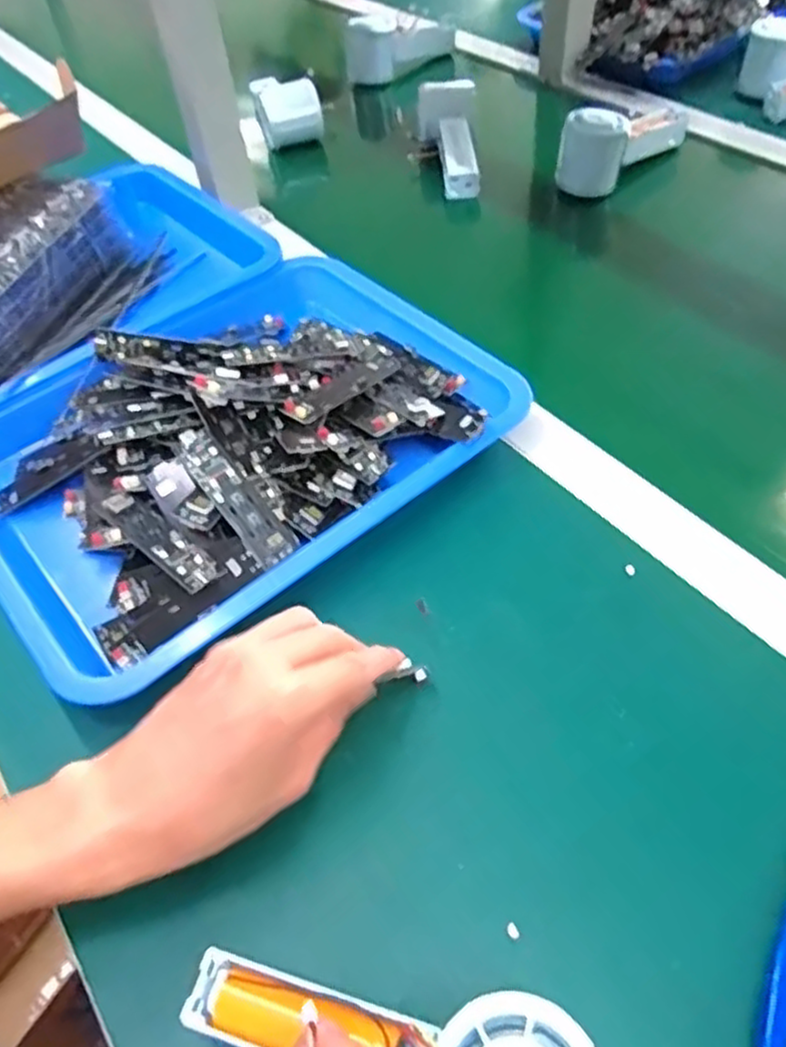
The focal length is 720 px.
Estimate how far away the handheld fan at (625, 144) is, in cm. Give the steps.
Edges: (560, 140), (684, 140)
Physical span ≈ 11.8 cm
Span in the image = 684 - 560 = 124 px
Depth = focal length × physical span / span in the image = 720 × 11.8 / 124 = 68.5 cm
